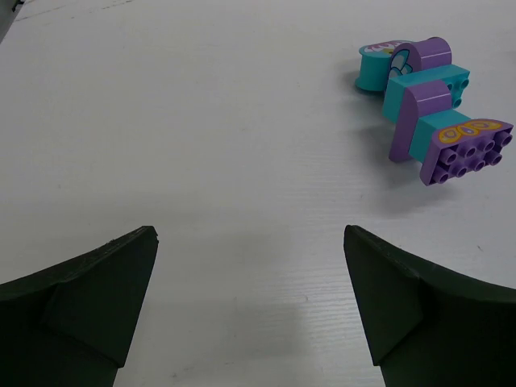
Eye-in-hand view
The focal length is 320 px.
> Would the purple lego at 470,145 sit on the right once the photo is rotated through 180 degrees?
No.
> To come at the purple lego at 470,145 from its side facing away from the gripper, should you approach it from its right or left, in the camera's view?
Right.
